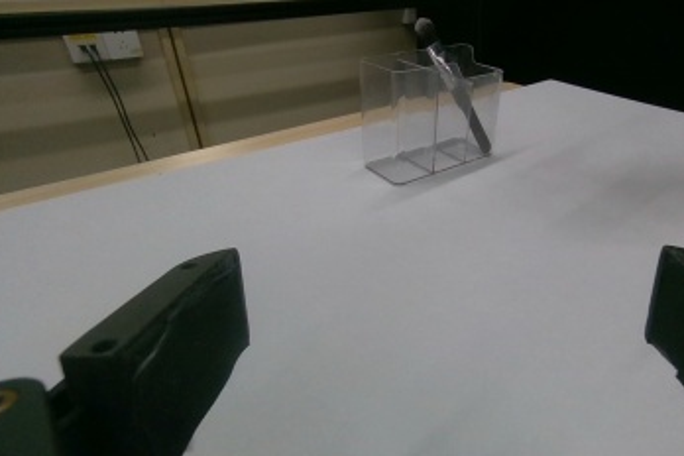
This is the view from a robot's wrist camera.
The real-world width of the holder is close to 13.2 centimeters.
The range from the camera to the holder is 36.7 centimeters.
